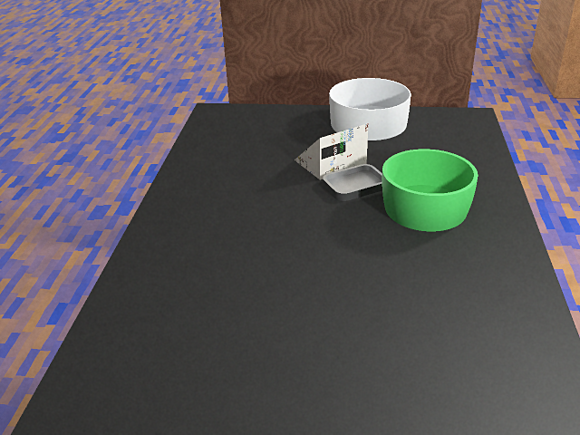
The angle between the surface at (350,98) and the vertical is 3°.
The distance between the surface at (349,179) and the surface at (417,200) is 14.9cm.
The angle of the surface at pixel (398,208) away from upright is 7°.
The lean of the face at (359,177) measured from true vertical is 89°.
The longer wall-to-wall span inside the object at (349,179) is 7.2cm.
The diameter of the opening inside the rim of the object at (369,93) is 12.6cm.
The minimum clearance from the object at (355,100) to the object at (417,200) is 13.9cm.
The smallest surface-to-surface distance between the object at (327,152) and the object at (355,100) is 3.1cm.
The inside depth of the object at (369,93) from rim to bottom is 4.9cm.
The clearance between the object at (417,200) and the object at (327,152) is 7.9cm.
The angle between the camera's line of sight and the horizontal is 34°.
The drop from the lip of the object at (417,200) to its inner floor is 5.0cm.
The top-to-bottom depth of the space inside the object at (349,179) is 0.8cm.
